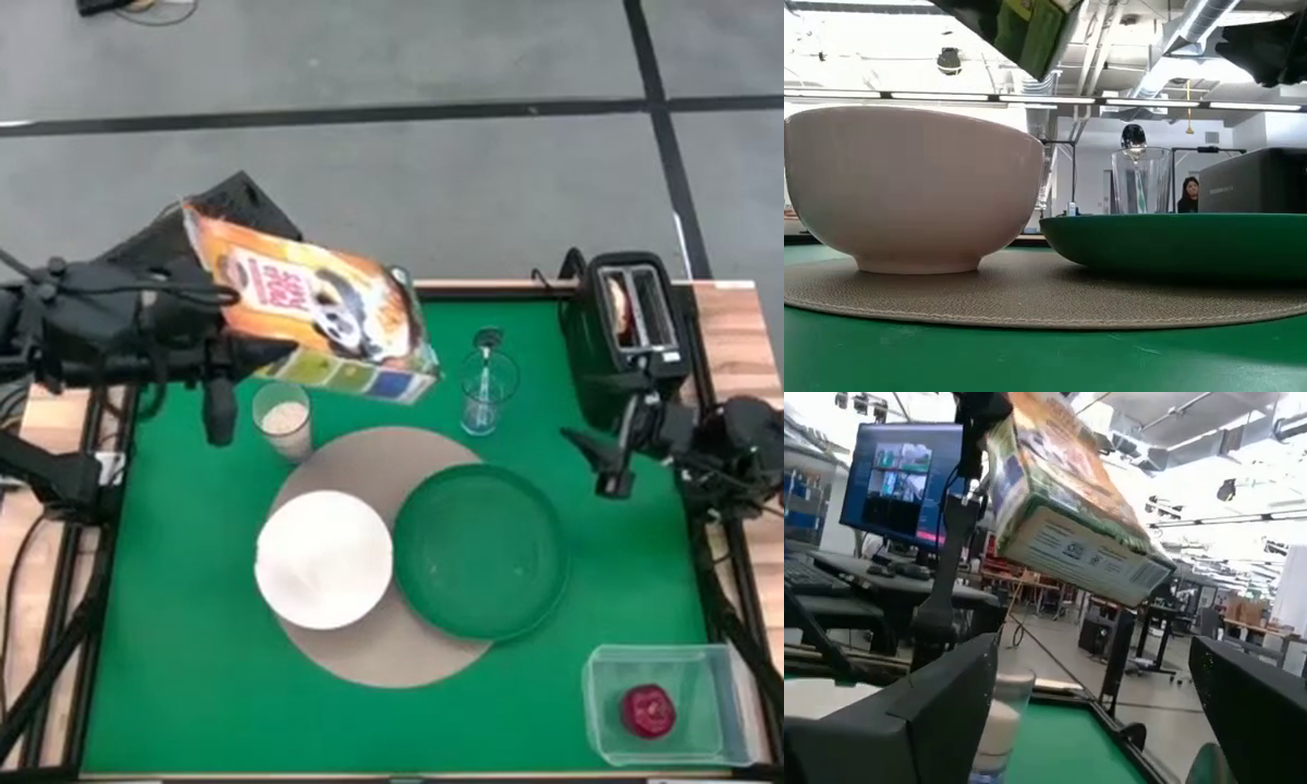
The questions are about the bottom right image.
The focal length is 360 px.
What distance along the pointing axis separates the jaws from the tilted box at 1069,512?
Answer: 17.7 cm
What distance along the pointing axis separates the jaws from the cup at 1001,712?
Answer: 27.5 cm
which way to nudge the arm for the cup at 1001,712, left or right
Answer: left
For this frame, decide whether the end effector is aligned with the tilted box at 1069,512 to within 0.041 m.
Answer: yes
